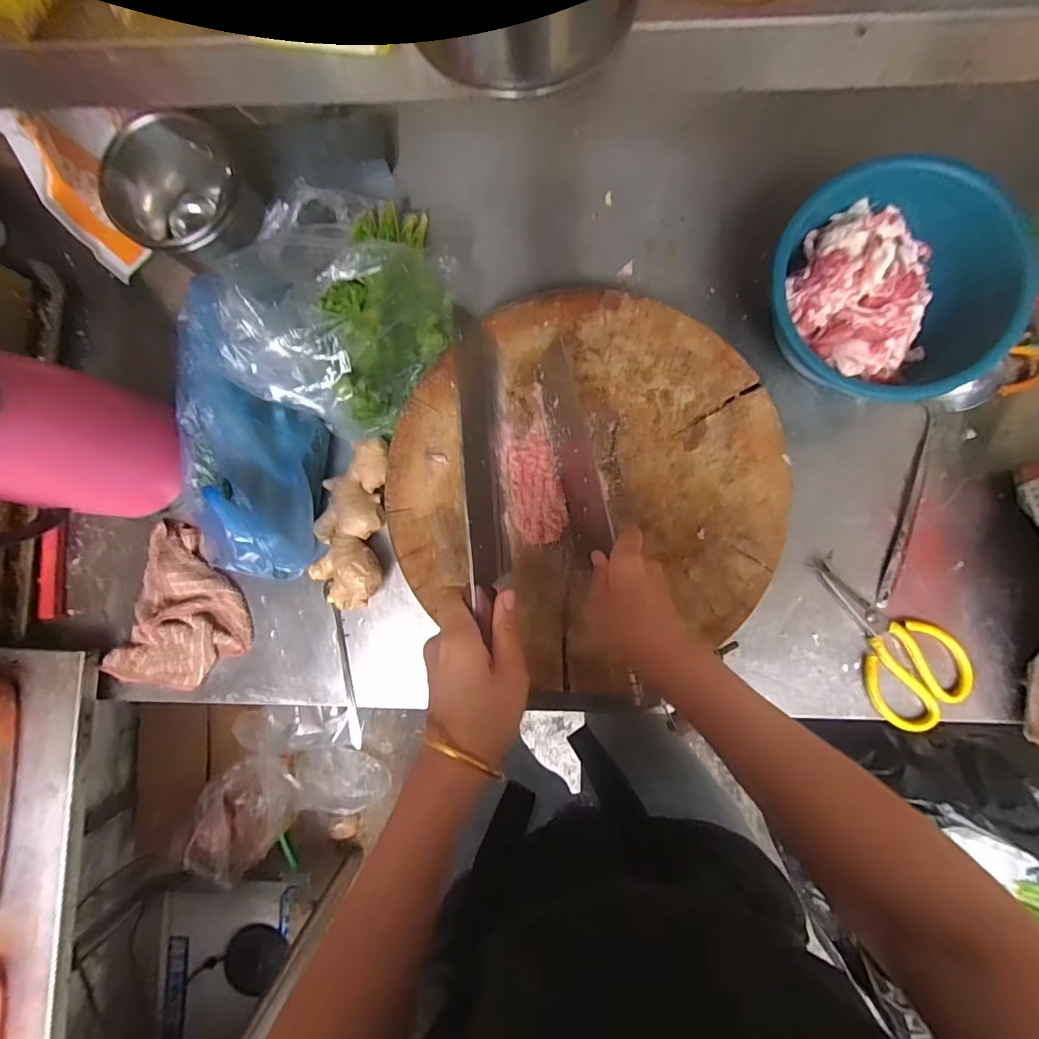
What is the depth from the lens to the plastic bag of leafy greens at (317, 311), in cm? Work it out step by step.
Edge pixels: (345, 192), (345, 438)
Physical size across the view ~ 25.7 cm
Apparent size = 438 - 192 = 246 px
Focal length ~ 480 px
Distance from the camera = focal length * physical size / apparent size = 480 * 25.7 / 246 = 50.1 cm
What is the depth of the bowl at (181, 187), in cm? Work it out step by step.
Edge pixels: (100, 201), (264, 202)
Physical size across the view ~ 17.2 cm
Apparent size = sqrt((264 - 100)**2 + (202 - 201)**2) = 164 px
Distance from the camera = focal length * physical size / apparent size = 480 * 17.2 / 164 = 50.3 cm
